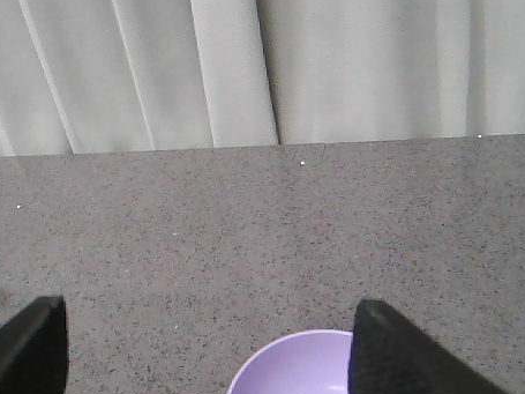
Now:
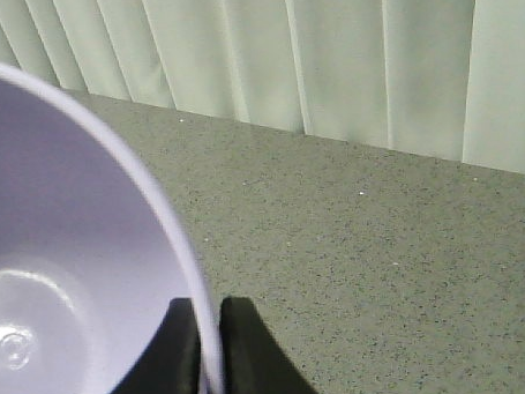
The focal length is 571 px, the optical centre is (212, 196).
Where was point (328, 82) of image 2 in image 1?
[84, 97]
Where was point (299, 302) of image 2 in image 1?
[93, 288]
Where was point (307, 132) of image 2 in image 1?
[75, 151]
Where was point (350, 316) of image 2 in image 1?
[143, 284]
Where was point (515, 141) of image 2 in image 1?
[249, 117]
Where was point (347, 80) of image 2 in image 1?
[101, 92]
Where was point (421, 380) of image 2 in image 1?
[214, 314]
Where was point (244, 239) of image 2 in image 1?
[27, 252]
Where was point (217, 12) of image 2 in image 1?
out of view
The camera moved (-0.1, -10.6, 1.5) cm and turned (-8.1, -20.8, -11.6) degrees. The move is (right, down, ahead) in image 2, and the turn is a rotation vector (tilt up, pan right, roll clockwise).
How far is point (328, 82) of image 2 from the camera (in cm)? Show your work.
Same point in image 1: (84, 97)
Lens distortion: small
Corrected for the turn = (84, 97) rotated by (8.1, 20.8, 11.6) degrees = (324, 9)
Parallax in y = 9 - 82 = -73 px
Pixels from centre = 9 - 196 = -187 px
Depth = (focal length × move down - pixels from centre × move ahead) / parallax = (571 × (-10.6) - (-187) × 1.5) / (-73) = (-6052.6 - (-280.5)) / (-73) = -5772.1 / (-73) = 79.1 cm
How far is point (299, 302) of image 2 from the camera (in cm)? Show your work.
Same point in image 1: (93, 288)
Lens distortion: small
Corrected for the turn = (93, 288) rotated by (8.1, 20.8, 11.6) degrees = (294, 201)
Parallax in y = 201 - 302 = -101 px
Pixels from centre = 201 - 196 = 5 px
Depth = (focal length × move down - pixels from centre × move ahead) / parallax = (571 × (-10.6) - 5 × 1.5) / (-101) = (-6052.6 - 7.5) / (-101) = -6060.1 / (-101) = 60.0 cm
